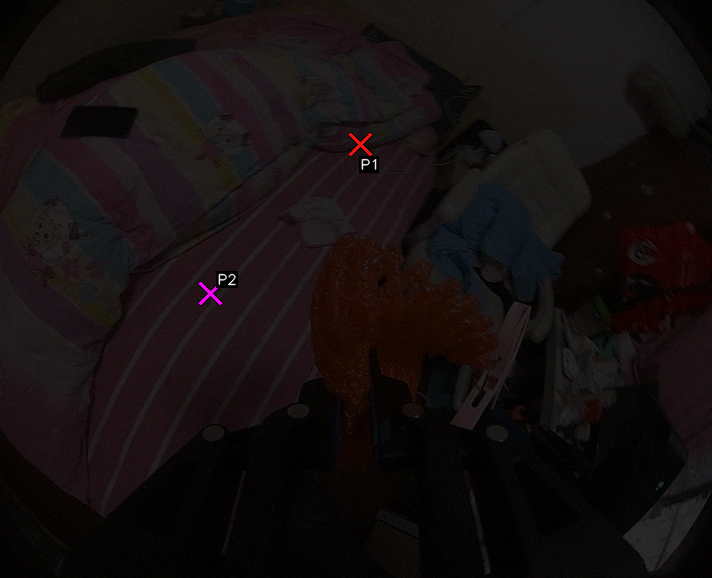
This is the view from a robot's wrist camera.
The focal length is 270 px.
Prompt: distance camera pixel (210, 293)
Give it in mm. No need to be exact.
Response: approx. 497 millimetres

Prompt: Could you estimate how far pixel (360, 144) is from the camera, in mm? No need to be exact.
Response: approx. 839 millimetres

